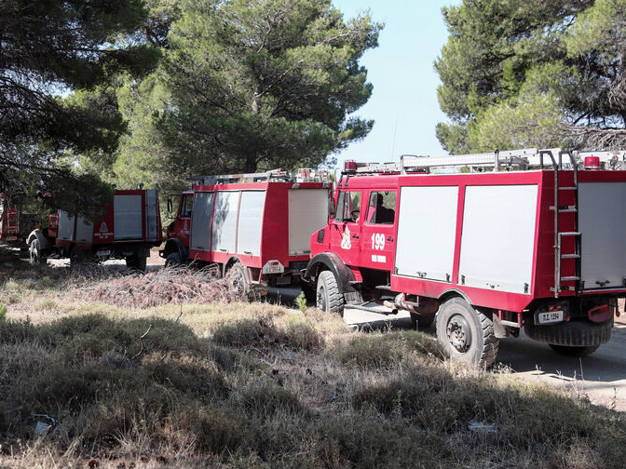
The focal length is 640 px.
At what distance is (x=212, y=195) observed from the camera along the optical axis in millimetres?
15579

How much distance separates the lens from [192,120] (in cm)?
2164

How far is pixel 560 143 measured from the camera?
46.9ft

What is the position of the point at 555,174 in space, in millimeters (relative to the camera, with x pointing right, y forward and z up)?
(2839, 7505, 703)

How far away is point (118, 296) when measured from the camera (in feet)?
41.6

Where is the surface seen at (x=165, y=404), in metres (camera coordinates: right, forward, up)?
(-1.22, 5.28, -1.40)

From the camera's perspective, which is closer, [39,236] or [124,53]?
[124,53]

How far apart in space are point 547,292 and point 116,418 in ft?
16.5

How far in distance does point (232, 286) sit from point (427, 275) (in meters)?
5.38

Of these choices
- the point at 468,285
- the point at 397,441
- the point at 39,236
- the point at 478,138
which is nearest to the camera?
the point at 397,441

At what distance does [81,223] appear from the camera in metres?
19.4

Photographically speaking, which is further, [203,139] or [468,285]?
[203,139]

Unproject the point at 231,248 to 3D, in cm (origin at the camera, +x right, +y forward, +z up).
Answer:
(-184, 1447, -33)

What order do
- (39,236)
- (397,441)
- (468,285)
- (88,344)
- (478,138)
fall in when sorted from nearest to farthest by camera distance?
(397,441), (88,344), (468,285), (478,138), (39,236)

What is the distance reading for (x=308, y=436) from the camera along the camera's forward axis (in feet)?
16.1

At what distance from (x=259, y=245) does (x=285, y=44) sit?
12.3 m

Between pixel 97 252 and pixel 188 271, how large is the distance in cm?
629

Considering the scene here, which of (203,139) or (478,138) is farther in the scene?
(203,139)

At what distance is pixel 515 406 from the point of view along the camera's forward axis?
19.2ft

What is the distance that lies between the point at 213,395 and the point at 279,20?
743 inches

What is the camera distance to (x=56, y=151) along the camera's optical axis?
56.7ft

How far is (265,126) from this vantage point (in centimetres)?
2179

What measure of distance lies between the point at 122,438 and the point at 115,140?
14478mm
